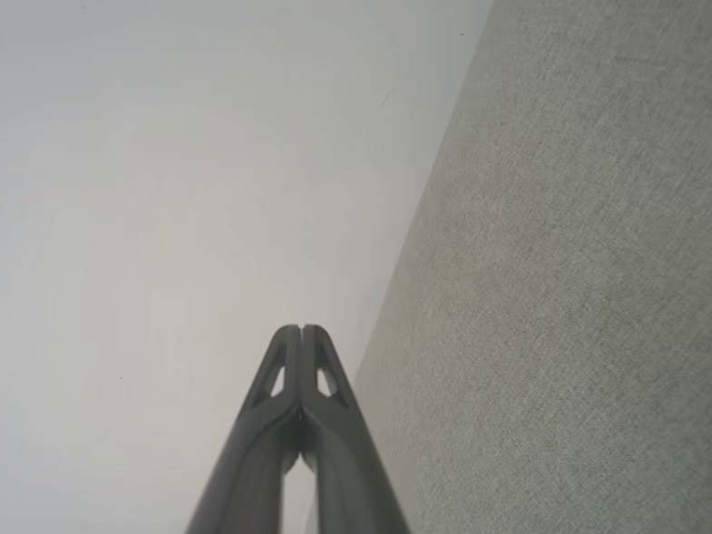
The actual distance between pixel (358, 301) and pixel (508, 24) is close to 43 centimetres.
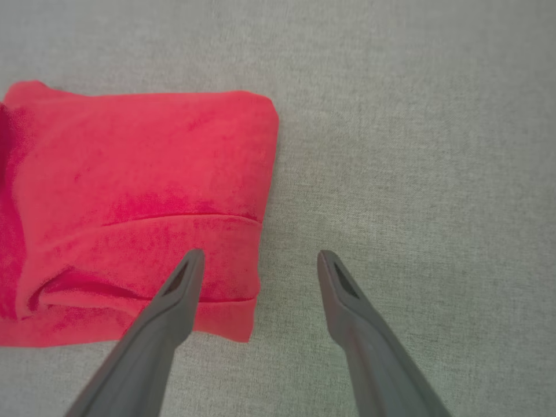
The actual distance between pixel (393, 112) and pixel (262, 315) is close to 16 centimetres.
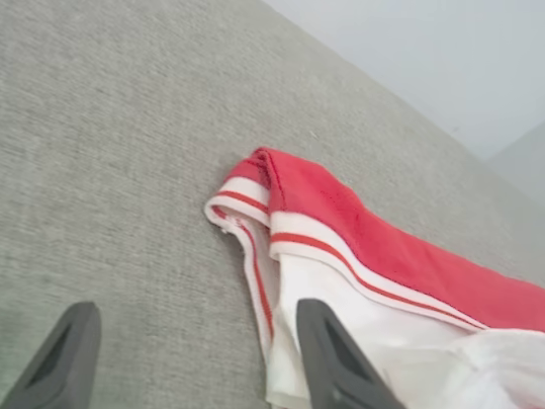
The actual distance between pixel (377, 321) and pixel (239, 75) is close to 14 centimetres.
